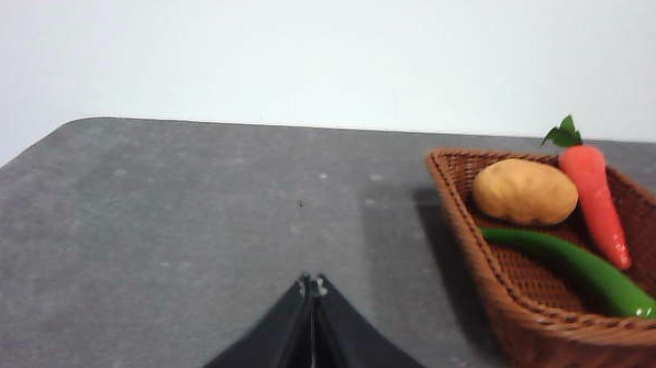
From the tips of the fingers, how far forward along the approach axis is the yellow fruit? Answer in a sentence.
Looking down the gripper's axis, the fingertips are behind the yellow fruit by 12.6 inches.
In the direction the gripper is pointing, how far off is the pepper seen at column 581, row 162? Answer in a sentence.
In the gripper's forward direction, the gap from the tips to the pepper seen at column 581, row 162 measures 13.9 inches.
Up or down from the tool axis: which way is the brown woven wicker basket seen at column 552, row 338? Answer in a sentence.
In the tool frame, pointing straight at the brown woven wicker basket seen at column 552, row 338 requires the gripper to move down.
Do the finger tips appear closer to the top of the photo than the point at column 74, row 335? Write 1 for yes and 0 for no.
1.
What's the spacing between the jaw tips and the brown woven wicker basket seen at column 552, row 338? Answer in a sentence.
From the fingertips, the distance to the brown woven wicker basket comes to 8.1 inches.
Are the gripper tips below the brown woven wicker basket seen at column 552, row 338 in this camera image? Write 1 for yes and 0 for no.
0.
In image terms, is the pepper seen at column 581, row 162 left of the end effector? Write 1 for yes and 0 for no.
0
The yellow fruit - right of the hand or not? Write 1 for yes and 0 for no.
1
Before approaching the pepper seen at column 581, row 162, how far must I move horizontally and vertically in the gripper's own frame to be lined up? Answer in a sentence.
To line the gripper up with the pepper seen at column 581, row 162 in its own frame, it should move 10.3 inches to the right and 2.9 inches down.
